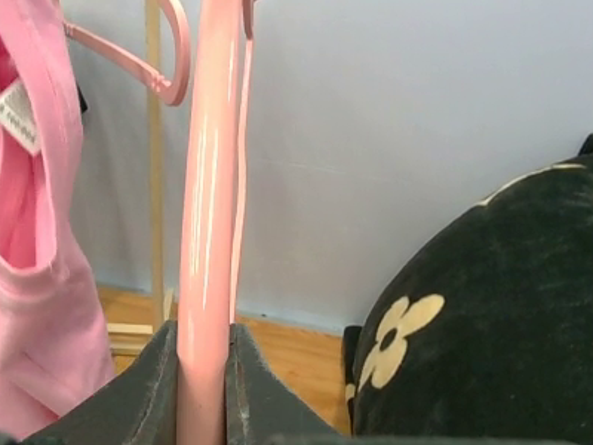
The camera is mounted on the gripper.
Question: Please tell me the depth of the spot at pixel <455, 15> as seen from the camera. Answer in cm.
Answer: 69.0

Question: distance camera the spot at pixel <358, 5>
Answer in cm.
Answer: 70.2

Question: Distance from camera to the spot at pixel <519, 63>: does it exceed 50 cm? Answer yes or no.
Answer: Yes.

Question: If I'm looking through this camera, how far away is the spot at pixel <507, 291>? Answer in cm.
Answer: 44.3

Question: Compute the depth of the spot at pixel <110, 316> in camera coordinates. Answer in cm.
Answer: 82.5

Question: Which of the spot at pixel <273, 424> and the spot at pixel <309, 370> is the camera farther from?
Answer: spot at pixel <309, 370>

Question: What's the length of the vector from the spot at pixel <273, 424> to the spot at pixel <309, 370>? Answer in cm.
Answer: 71.3

